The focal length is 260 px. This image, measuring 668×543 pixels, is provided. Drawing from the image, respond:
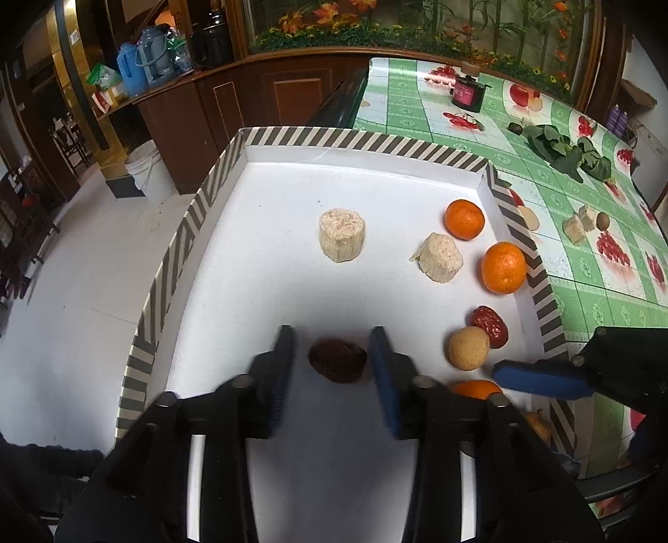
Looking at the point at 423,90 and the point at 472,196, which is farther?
the point at 423,90

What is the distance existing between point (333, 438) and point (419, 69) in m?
0.605

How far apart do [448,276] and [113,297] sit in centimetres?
153.5

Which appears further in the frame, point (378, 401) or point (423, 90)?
point (423, 90)

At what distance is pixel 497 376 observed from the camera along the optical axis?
0.340ft

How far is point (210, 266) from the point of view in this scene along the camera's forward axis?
15.4 centimetres

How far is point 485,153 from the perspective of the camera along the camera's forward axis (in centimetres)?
25.8

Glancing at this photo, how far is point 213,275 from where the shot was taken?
0.495 feet

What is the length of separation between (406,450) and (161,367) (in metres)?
0.134

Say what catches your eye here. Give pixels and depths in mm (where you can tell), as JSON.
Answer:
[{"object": "striped tray", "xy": [196, 209], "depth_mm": 140}, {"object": "dark red date", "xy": [337, 360], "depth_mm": 114}, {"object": "worktop", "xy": [592, 288]}]

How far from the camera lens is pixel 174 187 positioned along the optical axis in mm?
1417

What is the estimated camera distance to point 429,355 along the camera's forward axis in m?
0.131

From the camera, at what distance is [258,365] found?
0.089 meters

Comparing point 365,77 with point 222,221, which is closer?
point 222,221

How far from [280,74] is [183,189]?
93.8 cm

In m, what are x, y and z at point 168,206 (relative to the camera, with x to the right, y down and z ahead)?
(-1.046, -0.427, 1.374)

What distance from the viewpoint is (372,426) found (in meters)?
0.111

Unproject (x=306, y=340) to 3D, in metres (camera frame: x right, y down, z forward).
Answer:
(-0.013, 0.036, 0.135)
